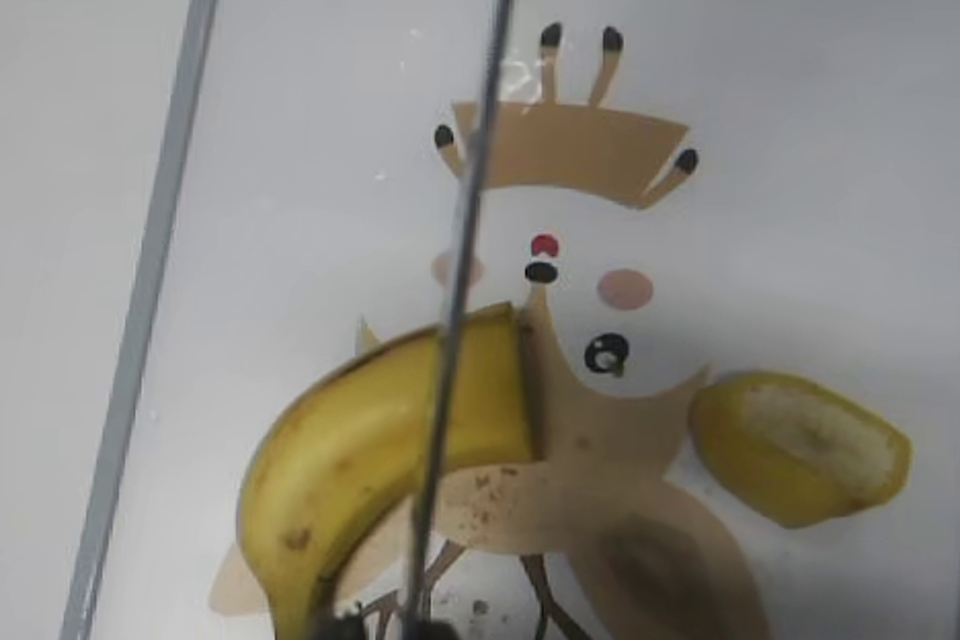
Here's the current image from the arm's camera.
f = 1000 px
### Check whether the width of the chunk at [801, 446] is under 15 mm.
No.

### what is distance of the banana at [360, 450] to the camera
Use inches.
The camera is 9.2 in from the banana at [360, 450].

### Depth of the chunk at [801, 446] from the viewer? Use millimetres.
About 225 mm from the camera.

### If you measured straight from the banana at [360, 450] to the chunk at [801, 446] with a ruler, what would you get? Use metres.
About 0.098 m apart.

